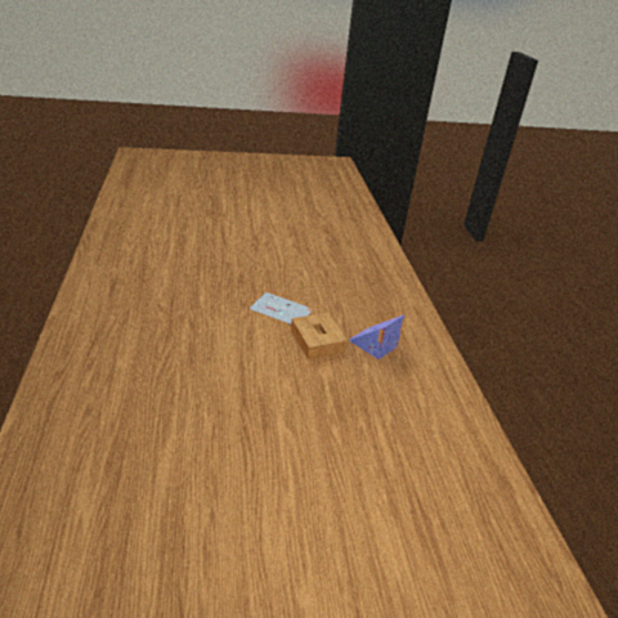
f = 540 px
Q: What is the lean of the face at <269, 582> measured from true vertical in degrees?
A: Around 90 deg
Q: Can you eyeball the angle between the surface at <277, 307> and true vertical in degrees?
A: Around 90 deg
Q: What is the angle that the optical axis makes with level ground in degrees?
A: Around 35 deg
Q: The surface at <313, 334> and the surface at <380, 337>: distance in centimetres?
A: Around 10 centimeters
